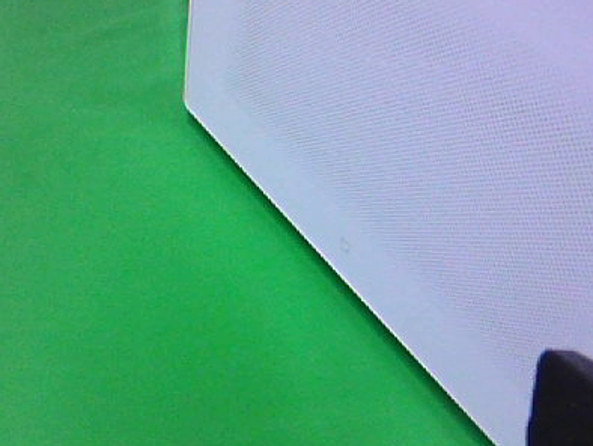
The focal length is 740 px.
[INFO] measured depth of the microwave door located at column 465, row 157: 12.8in.
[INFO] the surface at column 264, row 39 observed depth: 16.1in.
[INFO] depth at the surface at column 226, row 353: 16.2in.
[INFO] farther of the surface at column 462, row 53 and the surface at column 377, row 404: The surface at column 377, row 404.
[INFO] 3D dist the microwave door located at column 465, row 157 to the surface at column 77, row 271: 9.2in.
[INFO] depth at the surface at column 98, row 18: 23.0in.
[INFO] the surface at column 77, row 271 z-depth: 17.0in.
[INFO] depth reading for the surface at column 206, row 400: 15.5in.
